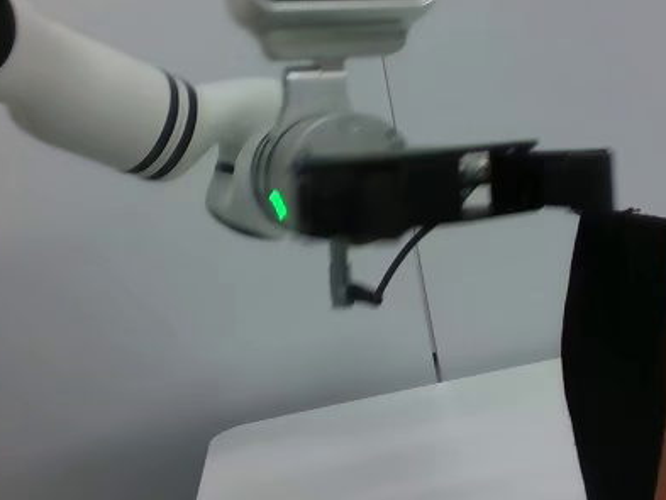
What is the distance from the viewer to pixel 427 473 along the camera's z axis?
667 mm

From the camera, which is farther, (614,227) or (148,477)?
(148,477)

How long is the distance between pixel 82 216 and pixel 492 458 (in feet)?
1.20

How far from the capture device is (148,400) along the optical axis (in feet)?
2.76

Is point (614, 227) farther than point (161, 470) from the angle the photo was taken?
No

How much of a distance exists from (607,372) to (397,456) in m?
0.41

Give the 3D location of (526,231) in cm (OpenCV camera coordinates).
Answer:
(15.9, -1.5, 83.5)

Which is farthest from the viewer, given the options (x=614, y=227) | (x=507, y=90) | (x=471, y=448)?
(x=507, y=90)

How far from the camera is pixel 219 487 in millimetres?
718

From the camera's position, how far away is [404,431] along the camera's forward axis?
0.75 meters

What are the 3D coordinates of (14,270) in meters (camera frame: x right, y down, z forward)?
(-0.246, 0.015, 0.816)

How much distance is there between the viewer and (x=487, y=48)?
804 millimetres

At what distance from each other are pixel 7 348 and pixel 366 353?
0.28 m

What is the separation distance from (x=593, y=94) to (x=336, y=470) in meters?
0.36

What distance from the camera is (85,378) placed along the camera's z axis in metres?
0.84

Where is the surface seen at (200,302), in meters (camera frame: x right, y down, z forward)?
(-0.105, 0.042, 0.829)

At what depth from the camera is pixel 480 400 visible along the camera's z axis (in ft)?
2.58

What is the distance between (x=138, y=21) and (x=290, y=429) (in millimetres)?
335

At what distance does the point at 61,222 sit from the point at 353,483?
0.31 metres

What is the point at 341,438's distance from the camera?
0.77 meters

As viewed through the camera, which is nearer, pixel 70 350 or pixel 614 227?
pixel 614 227

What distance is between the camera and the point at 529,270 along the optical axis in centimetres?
84.1

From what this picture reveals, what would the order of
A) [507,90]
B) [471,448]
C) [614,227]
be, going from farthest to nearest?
[507,90]
[471,448]
[614,227]
